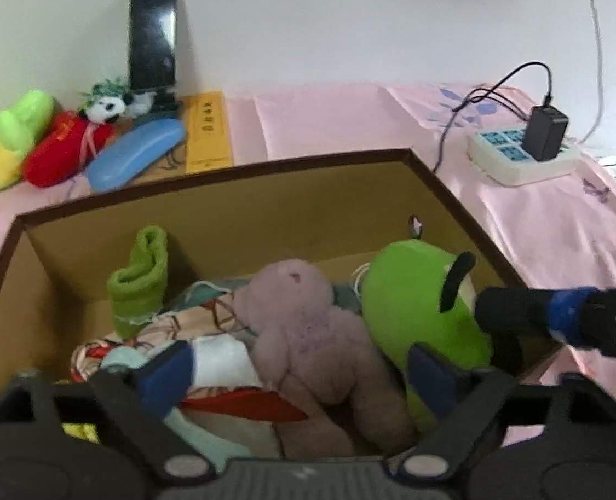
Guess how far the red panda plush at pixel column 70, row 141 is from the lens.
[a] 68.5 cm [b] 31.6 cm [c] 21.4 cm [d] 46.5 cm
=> [d] 46.5 cm
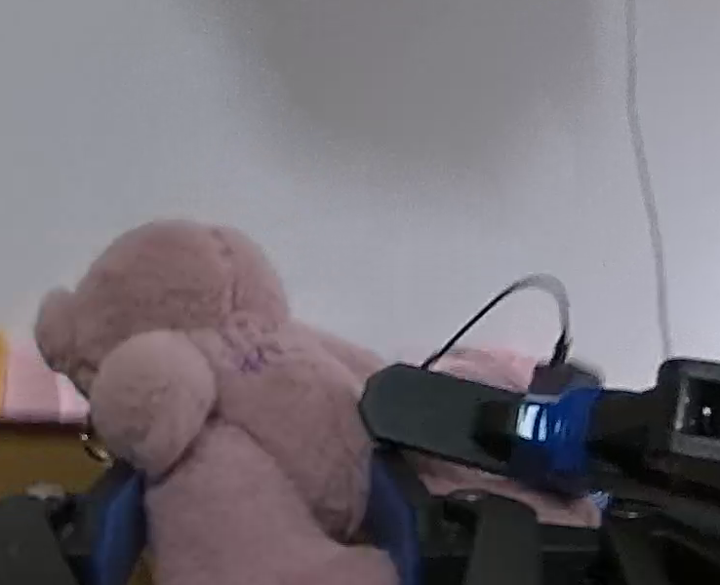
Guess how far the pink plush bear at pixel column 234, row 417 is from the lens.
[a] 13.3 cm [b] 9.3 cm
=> [a] 13.3 cm
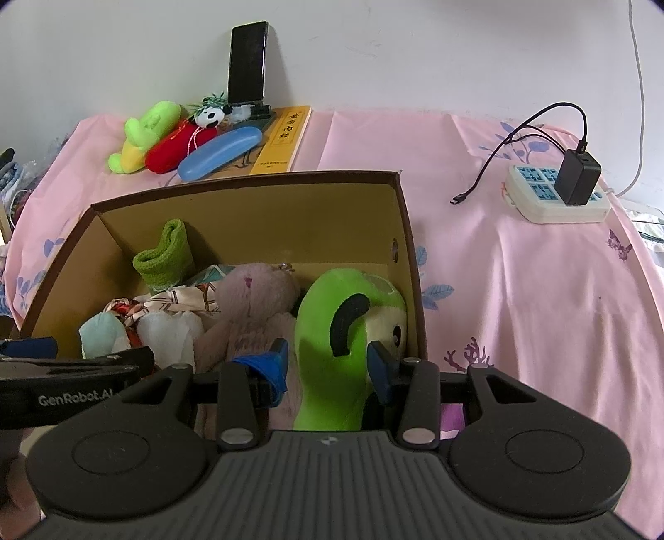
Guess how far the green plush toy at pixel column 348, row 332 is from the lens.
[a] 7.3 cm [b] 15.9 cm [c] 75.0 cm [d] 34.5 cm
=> [b] 15.9 cm
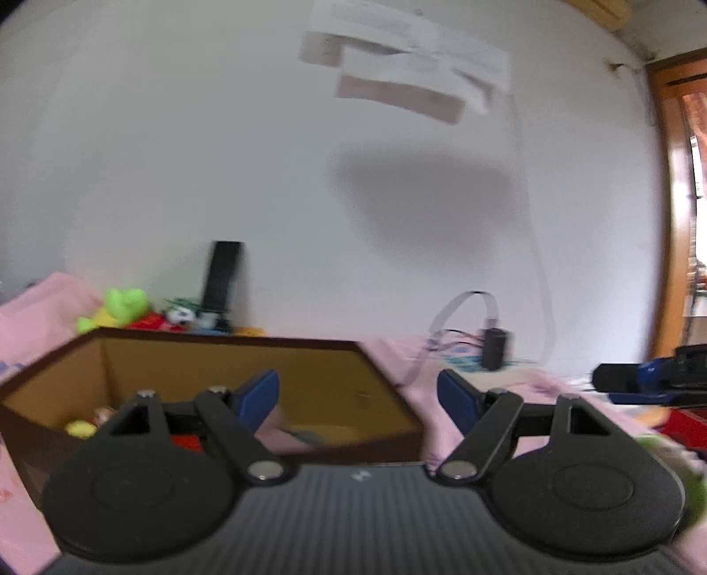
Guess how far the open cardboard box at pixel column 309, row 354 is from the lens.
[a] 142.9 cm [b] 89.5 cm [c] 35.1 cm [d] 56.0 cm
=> [c] 35.1 cm
